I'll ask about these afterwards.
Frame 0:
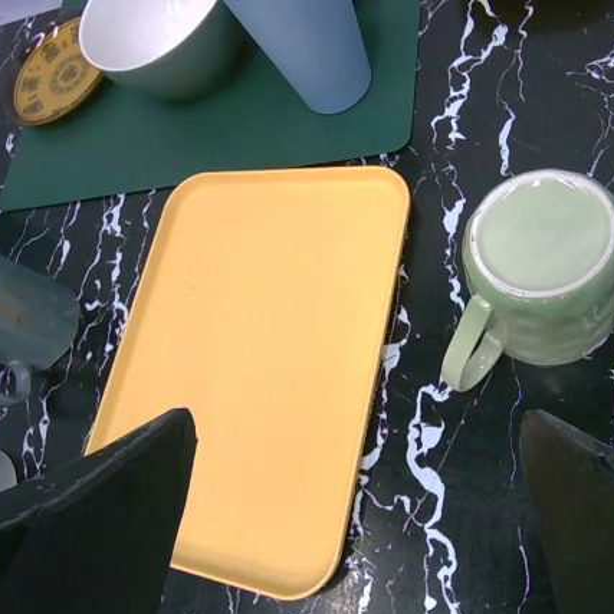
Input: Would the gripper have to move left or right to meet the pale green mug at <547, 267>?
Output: I'd say right.
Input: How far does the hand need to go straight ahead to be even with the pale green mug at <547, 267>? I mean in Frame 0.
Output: Roughly 12.5 cm ahead of the tips.
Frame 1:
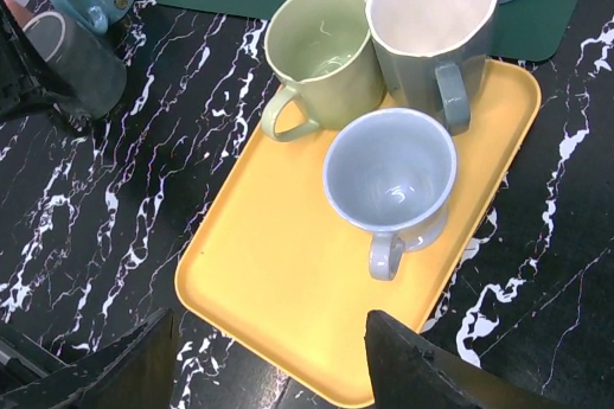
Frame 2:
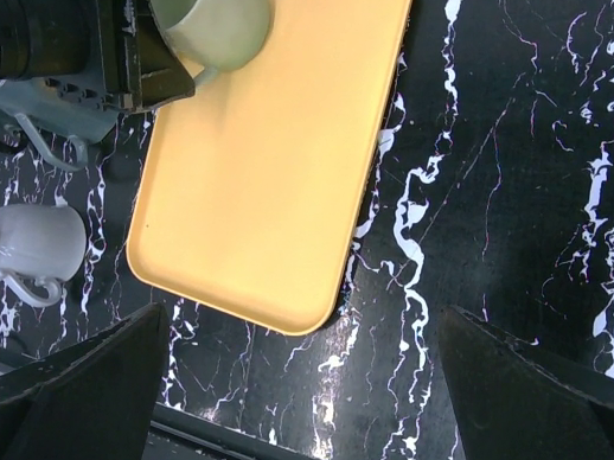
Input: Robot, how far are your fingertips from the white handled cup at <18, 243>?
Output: Looks like 39.4 cm.
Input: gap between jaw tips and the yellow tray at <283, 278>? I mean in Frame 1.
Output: Something like 26.0 cm.
